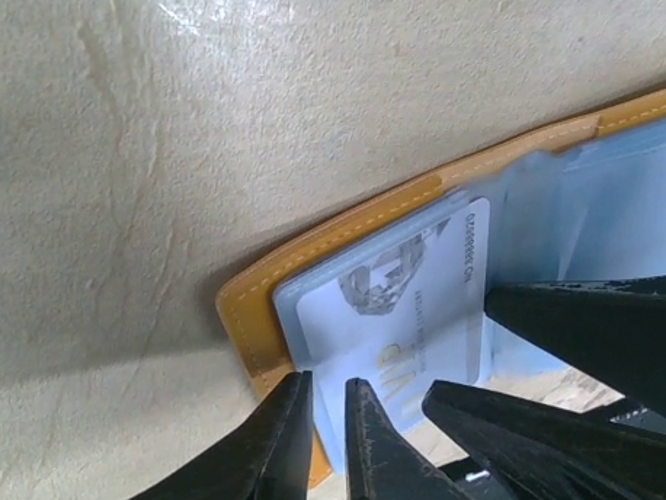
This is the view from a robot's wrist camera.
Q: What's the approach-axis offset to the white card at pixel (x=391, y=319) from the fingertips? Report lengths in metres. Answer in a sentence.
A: The forward distance from the fingertips along the approach axis to the white card at pixel (x=391, y=319) is 0.022 m.
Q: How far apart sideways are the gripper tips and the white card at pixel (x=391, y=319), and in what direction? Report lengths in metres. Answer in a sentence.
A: The lateral move that lines the hand up with the white card at pixel (x=391, y=319) is 0.016 m right.
